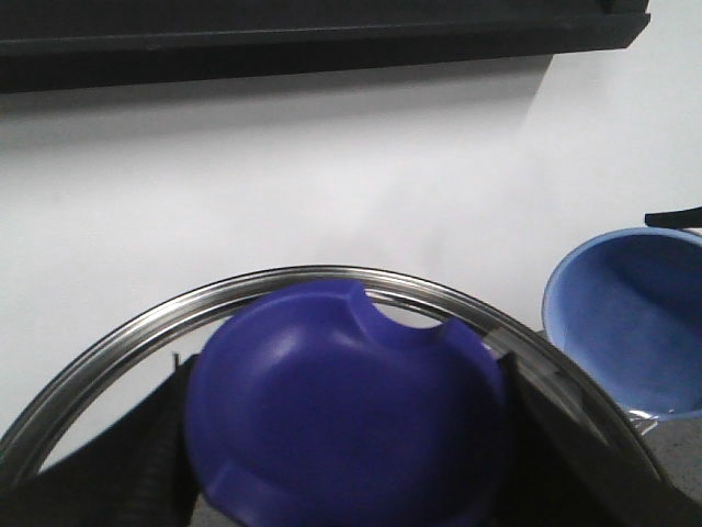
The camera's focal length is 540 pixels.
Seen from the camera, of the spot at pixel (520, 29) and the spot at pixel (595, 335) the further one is the spot at pixel (520, 29).
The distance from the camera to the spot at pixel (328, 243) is 16.5 inches.
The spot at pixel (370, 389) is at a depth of 3.9 inches.
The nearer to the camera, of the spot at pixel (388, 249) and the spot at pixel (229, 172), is the spot at pixel (229, 172).
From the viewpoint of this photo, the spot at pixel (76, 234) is 13.0 inches away.
